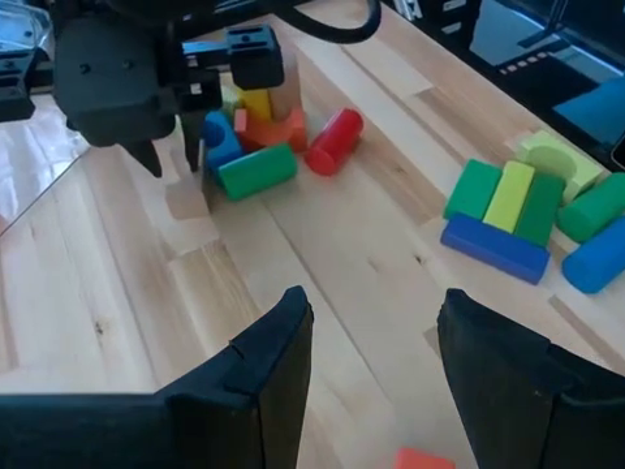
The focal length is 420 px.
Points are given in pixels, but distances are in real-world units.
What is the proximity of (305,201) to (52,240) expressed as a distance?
0.20 m

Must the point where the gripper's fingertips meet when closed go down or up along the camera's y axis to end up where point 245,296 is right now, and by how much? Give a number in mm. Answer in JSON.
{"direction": "down", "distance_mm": 24}

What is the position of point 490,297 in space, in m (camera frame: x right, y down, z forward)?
(0.126, 0.045, 0.292)

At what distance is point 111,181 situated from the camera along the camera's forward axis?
0.38 metres

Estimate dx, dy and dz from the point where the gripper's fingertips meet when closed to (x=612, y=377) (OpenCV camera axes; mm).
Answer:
(29, 1, -49)

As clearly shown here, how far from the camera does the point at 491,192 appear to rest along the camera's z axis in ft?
1.08

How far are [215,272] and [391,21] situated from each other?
388mm

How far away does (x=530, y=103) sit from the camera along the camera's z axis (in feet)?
1.35

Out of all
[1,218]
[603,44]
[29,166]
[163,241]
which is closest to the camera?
[163,241]

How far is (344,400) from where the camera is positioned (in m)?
0.26

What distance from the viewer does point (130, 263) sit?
0.33m

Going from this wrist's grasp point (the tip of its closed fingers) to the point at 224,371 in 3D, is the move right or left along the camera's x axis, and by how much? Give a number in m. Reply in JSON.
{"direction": "left", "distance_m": 0.029}

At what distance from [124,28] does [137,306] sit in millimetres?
182

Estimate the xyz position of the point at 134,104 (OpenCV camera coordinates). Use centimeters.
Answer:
(-8.6, -6.3, 20.9)

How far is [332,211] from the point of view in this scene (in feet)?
1.14

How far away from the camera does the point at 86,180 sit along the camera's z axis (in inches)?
15.12

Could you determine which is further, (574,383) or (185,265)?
(185,265)

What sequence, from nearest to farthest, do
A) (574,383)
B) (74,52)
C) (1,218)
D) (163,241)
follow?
(574,383), (74,52), (163,241), (1,218)

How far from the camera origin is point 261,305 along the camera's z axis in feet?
0.99

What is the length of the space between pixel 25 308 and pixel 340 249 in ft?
0.76

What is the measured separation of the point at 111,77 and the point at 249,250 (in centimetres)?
15.6

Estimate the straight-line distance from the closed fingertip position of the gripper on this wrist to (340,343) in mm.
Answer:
180

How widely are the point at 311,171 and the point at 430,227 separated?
4.52 inches

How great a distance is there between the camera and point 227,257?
1.072 feet

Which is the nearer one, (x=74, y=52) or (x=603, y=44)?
(x=74, y=52)

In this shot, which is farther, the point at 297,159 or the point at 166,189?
the point at 297,159

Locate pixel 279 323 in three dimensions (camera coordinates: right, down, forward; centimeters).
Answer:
(-0.6, 1.8, 8.4)
